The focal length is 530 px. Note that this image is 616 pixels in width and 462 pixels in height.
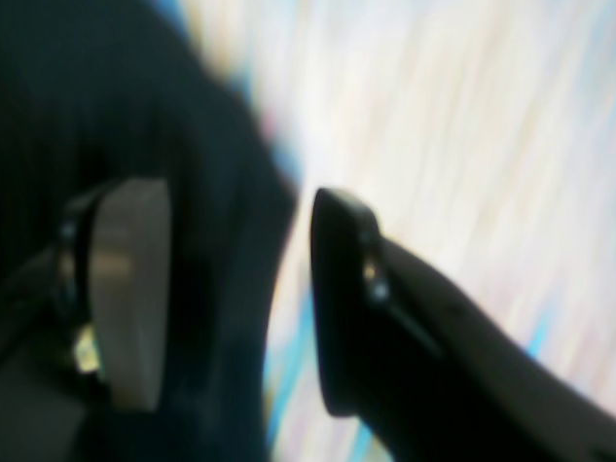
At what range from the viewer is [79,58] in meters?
0.168

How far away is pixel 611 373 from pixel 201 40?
191mm

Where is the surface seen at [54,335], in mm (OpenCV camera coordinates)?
(-39, 16, 77)

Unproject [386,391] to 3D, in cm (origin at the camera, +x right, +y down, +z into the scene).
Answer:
(1.2, 2.5, 8.4)

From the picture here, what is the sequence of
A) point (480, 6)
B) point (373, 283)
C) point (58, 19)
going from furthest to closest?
point (480, 6) → point (58, 19) → point (373, 283)

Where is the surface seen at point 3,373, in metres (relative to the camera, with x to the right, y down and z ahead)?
(-0.039, 0.018, 0.063)

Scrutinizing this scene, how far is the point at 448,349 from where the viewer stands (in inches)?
2.82

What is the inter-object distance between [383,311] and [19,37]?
15.3 cm

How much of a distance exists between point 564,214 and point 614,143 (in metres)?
0.033

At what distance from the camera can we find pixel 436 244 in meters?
0.201

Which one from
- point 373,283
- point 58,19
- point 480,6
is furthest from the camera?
point 480,6

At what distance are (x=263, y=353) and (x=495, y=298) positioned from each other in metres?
0.087

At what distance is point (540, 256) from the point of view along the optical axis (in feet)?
0.685

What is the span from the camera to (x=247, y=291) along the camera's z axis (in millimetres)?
184

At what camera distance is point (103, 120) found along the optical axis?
0.527 ft

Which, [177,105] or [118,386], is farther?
[177,105]

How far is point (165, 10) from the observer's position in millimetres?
182

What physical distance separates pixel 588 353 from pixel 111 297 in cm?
18.6

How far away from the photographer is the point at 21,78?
159 mm

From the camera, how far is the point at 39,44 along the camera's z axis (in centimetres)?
16.6

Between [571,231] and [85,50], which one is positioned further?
[571,231]

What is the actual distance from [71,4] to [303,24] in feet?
0.263
